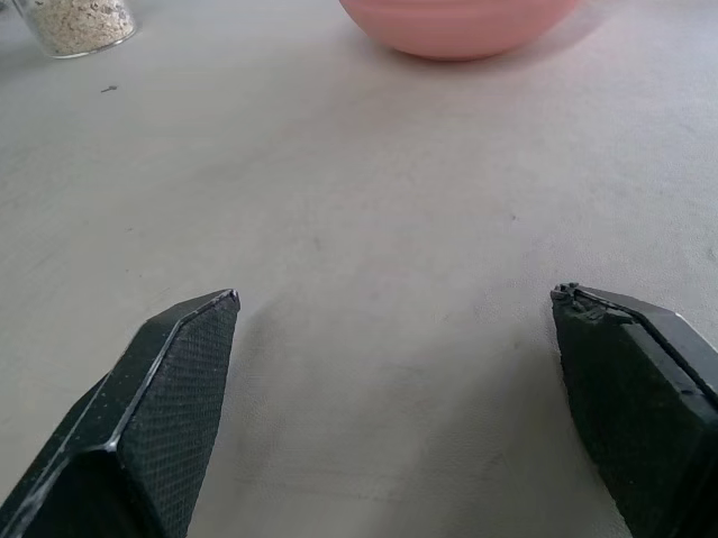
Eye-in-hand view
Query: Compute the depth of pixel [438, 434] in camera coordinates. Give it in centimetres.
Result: 9 cm.
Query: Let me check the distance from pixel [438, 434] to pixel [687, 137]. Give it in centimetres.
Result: I'd say 13 cm.
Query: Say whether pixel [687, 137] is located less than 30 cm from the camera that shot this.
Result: Yes
